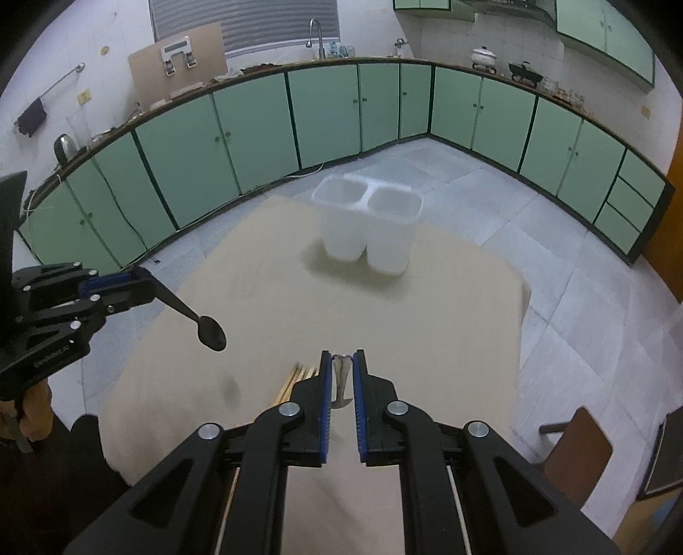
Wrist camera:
Query: In terms of distance from the camera, does the point at (509, 257) exceed the point at (488, 269)? Answer yes or no.
Result: Yes.
Query: Can you tell how far the point at (375, 182) is from the camera (inches)?
Result: 14.3 in.
Query: Work out how far the point at (367, 293) is from the camera's viewpoint. Give it in inches.
Result: 15.6 in.
Query: Kindly provide the distance between the point at (410, 71) and the point at (262, 359). Give it in inches.
Result: 87.7 in.
Query: Camera distance of the point at (329, 465) (inches)?
Result: 10.0 in.
Query: If you measured from the camera, would the point at (262, 359) or the point at (410, 71) be closer?
Result: The point at (262, 359).
